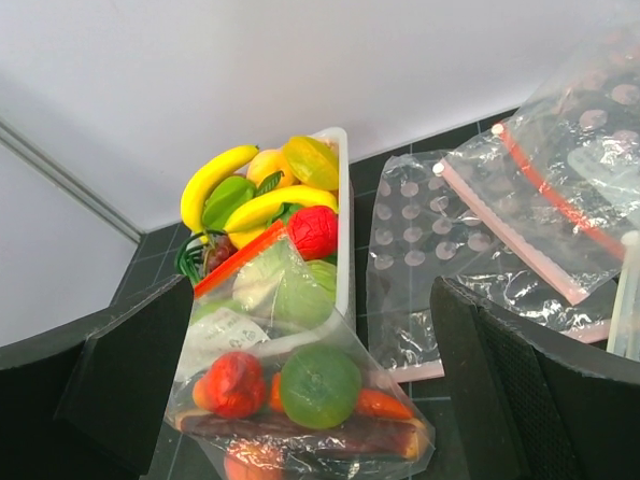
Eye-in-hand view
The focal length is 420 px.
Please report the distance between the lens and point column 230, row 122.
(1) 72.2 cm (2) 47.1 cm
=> 1
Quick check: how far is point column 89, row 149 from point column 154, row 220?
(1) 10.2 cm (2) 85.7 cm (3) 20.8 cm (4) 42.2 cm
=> 3
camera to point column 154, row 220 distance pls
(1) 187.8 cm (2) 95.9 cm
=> 2
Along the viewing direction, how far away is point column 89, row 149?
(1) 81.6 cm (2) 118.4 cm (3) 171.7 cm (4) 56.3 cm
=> 1
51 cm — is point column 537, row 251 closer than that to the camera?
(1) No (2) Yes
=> 2
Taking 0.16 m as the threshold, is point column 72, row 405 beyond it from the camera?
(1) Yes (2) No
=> 2
